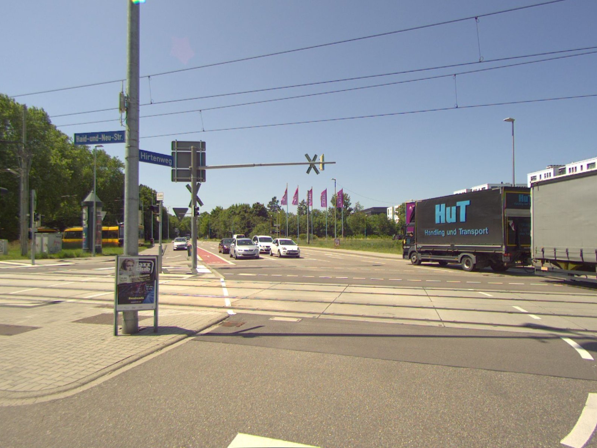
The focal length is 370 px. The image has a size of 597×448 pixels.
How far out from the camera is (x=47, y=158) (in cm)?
4411

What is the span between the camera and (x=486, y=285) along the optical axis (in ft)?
40.5

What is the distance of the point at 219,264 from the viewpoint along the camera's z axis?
1930cm

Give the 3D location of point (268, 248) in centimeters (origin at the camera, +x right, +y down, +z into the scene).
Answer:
(-261, 196, 3125)

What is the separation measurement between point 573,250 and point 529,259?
13.9 feet

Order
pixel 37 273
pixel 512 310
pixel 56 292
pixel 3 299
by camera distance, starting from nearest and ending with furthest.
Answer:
pixel 512 310 < pixel 3 299 < pixel 56 292 < pixel 37 273

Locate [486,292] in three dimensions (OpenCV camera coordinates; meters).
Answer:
(5.38, 1.88, 10.81)

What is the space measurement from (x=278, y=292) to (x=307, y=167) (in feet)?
38.8

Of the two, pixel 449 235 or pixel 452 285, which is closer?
pixel 452 285

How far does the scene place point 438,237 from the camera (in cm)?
2028

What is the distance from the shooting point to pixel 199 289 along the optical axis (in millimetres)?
11045

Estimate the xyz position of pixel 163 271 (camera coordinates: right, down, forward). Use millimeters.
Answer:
(-5884, 2008, 15713)

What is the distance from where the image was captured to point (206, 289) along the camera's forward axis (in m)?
11.0

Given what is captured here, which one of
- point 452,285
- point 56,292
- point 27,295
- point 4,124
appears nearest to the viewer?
point 27,295

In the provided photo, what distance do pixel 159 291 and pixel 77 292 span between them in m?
2.32

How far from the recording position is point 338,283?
498 inches

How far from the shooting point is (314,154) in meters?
21.8

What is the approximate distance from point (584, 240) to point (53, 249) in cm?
3266

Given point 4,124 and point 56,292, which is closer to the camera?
point 56,292

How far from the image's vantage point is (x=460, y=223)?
61.7ft

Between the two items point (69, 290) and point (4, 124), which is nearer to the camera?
point (69, 290)

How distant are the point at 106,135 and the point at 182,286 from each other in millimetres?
6449

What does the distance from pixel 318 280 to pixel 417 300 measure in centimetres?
433
